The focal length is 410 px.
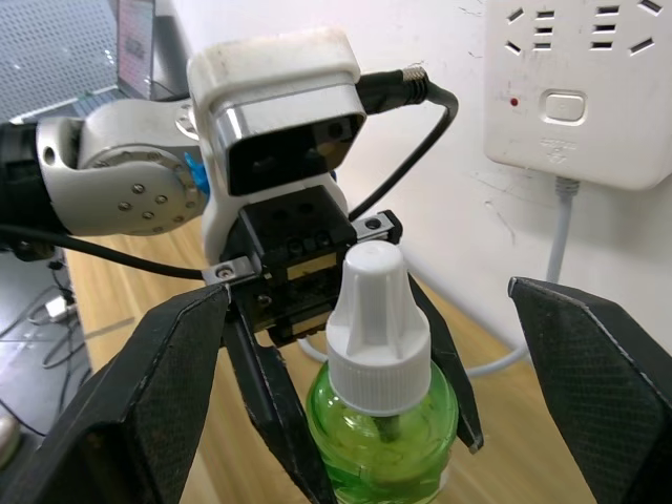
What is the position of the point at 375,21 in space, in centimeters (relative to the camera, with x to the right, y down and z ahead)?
(3.2, -19.4, 33.5)

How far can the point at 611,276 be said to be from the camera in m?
0.247

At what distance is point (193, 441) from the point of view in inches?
3.07

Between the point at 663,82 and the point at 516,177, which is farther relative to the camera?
the point at 516,177

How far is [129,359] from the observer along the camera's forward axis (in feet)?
0.220

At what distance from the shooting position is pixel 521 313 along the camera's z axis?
99 millimetres

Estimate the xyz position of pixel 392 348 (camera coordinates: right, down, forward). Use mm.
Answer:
(13, 22, 96)

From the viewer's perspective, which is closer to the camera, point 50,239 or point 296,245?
point 296,245

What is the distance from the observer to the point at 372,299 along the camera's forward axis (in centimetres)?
9.2

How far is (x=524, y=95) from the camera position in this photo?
197 mm

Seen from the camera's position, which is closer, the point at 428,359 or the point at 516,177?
the point at 428,359

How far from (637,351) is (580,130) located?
155 mm

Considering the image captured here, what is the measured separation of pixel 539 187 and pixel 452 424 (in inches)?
7.94

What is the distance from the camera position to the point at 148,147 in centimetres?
18.8

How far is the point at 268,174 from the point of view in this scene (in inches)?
5.13

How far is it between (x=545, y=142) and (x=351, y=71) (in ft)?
0.447

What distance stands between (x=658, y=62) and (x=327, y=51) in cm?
13.6

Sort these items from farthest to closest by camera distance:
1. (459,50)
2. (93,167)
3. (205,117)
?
1. (459,50)
2. (93,167)
3. (205,117)

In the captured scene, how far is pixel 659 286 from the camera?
0.226 meters

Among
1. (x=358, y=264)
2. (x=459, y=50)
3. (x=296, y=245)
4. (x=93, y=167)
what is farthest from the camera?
(x=459, y=50)

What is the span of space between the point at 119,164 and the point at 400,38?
0.238m

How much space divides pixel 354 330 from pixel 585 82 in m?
0.161

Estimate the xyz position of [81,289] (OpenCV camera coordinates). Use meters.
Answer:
(-0.282, 0.038, 0.446)
